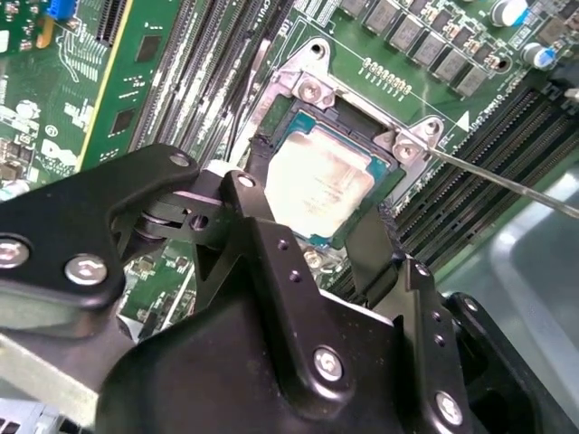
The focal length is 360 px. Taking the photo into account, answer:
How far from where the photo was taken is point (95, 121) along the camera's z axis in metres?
0.118

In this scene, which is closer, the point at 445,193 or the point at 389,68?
the point at 389,68

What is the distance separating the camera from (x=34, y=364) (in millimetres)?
55

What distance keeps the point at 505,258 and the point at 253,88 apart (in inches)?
5.37

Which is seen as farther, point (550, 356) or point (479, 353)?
point (550, 356)

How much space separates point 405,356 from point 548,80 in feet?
0.361

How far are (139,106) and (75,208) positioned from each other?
0.270 ft

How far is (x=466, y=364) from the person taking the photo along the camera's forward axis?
98mm

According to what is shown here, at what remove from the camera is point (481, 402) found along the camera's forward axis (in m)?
0.091

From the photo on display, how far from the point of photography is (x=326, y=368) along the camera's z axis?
0.061m

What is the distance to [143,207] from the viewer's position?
0.086 meters

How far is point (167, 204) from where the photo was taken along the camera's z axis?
0.096m

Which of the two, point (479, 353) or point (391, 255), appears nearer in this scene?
point (479, 353)

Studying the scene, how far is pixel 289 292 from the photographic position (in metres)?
0.072

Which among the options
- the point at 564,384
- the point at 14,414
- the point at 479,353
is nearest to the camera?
the point at 479,353

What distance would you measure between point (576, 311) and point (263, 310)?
0.408 feet

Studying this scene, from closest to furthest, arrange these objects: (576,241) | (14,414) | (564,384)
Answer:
(564,384)
(576,241)
(14,414)

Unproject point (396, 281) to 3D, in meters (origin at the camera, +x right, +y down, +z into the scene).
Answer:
(0.035, 0.021, 0.114)

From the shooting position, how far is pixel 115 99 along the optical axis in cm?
12.0

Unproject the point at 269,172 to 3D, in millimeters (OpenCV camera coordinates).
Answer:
(-8, -18, 153)

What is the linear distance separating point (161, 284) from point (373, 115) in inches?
5.76

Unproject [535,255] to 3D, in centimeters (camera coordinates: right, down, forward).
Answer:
(10.7, 1.7, 15.4)

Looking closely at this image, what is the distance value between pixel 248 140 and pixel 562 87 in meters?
0.115
